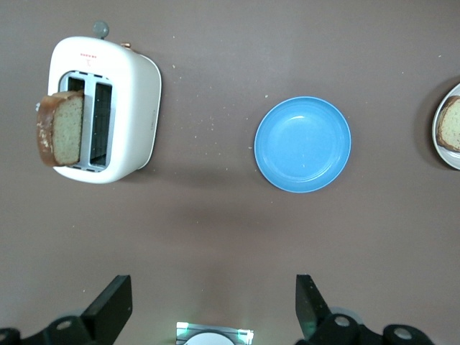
Is the toaster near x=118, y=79's pixel x-coordinate greater than half the image width? no
If you stood where the camera is, facing the same way, which way, left or right, would you turn your head to look straight at the toaster? left
